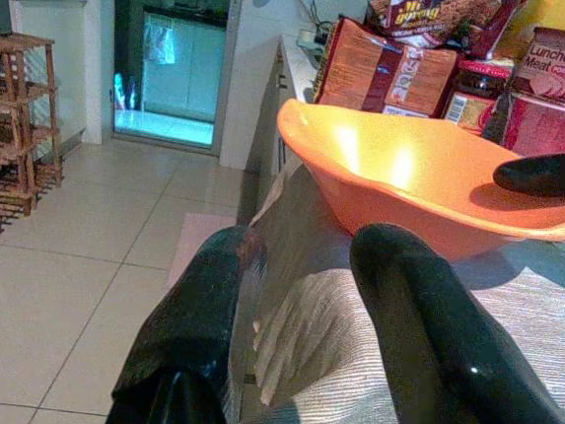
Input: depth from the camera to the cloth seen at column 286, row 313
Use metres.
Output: 0.256 metres or so.
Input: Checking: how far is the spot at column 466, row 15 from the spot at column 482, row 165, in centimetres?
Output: roughly 28.6 centimetres
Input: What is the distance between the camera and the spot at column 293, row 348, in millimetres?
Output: It's about 229 millimetres away.
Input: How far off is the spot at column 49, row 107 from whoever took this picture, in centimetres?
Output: Around 141.8 centimetres.
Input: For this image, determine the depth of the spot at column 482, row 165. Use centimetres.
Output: Its depth is about 30.5 centimetres.
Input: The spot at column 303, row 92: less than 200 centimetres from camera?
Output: yes
